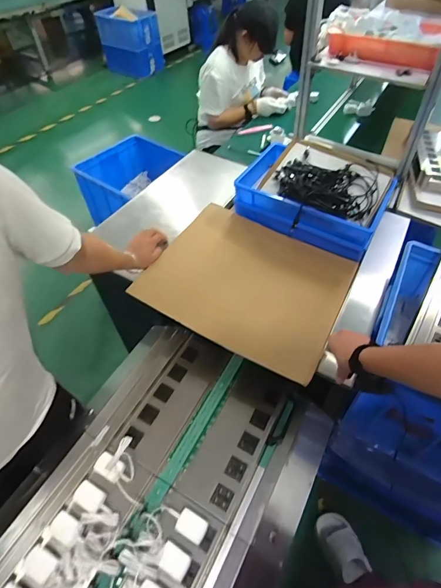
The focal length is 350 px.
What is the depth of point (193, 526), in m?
0.698
